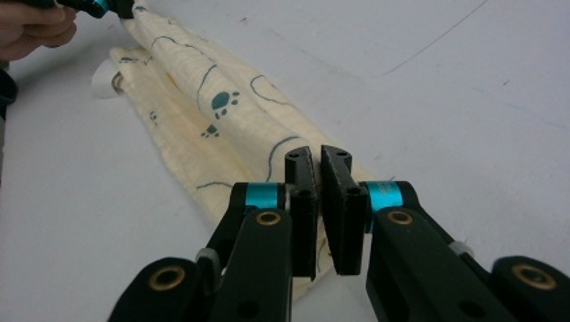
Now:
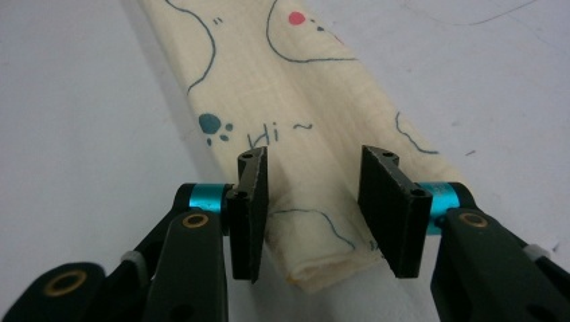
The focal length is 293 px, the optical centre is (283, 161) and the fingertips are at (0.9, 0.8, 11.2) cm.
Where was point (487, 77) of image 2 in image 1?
[400, 114]
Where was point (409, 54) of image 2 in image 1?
[338, 109]
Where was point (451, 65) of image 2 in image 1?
[371, 110]
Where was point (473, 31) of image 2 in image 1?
[386, 79]
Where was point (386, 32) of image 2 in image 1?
[320, 96]
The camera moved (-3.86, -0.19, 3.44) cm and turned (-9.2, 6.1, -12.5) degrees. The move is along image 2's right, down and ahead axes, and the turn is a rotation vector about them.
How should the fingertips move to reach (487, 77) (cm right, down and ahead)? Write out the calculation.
In image 1: (400, 114)
Lens distortion: small
Corrected for the turn = (400, 114) rotated by (9.2, -6.1, 12.5) degrees = (381, 91)
Parallax in x = 381 - 487 = -106 px
Pixels from centre = 381 - 283 = 98 px
Depth = (focal length * move right - pixels from centre * move ahead) / parallax = (293 * (-3.86) - 98 * 3.44) / (-106) = (-1130.98 - 337.12) / (-106) = -1468.1 / (-106) = 13.8 cm
Right of the camera ≈ 9.7 cm
Down from the camera ≈ -4.1 cm
Offset = (right, down, depth) - fingertips = (9.7, -4.1, 13.8) - (0.9, 0.8, 11.2) = (8.8, -4.9, 2.6) cm
Between the fingers? no
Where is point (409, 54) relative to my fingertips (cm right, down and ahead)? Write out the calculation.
In image 1: (338, 109)
Lens distortion: small
Corrected for the turn = (338, 109) rotated by (9.2, -6.1, 12.5) degrees = (323, 71)
Parallax in x = 323 - 409 = -86 px
Pixels from centre = 323 - 283 = 40 px
Depth = (focal length * move right - pixels from centre * move ahead) / parallax = (293 * (-3.86) - 40 * 3.44) / (-86) = (-1130.98 - 137.6) / (-86) = -1268.58 / (-86) = 14.8 cm
Right of the camera = (x - centre x) * depth / focal length = (409 - 283) * 14.8 / 293 = 6.4 cm
Down from the camera = (y - centre y) * depth / focal length = (54 - 161) * 14.8 / 293 = -5.4 cm
Offset = (right, down, depth) - fingertips = (6.4, -5.4, 14.8) - (0.9, 0.8, 11.2) = (5.5, -6.2, 3.6) cm
Between the fingers? no
